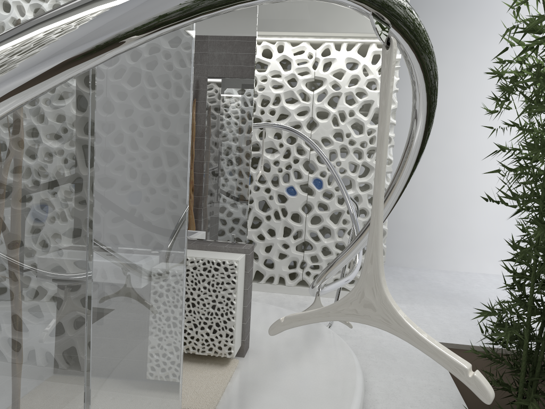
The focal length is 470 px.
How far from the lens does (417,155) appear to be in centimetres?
140

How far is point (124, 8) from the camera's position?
1.44ft

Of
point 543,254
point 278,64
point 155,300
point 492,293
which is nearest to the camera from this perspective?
point 155,300

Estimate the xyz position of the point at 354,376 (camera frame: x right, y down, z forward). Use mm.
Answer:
(594, 1240, 3409)

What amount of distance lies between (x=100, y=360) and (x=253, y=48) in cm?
276

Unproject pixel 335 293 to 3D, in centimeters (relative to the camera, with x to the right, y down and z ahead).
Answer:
(78, 111, 588)

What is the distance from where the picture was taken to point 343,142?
571 centimetres

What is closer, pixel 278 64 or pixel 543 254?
pixel 543 254

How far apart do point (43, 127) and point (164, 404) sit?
1206 mm

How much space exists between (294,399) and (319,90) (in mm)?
3780

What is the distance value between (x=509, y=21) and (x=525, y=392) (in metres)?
6.39

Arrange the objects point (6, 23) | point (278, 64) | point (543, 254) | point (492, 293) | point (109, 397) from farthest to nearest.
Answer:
point (492, 293) > point (278, 64) > point (543, 254) > point (109, 397) > point (6, 23)

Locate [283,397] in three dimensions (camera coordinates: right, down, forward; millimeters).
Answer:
(70, 1246, 3047)

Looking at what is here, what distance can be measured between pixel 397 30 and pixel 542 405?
374 cm

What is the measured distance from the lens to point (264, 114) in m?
5.81

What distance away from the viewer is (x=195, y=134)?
366 cm

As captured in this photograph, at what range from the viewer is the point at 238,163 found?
11.9 feet

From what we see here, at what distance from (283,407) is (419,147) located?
215cm

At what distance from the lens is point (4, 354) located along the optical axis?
51.5 inches

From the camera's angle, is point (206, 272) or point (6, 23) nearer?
point (6, 23)

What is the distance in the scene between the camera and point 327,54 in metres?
6.27

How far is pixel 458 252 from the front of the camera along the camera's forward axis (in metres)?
7.82
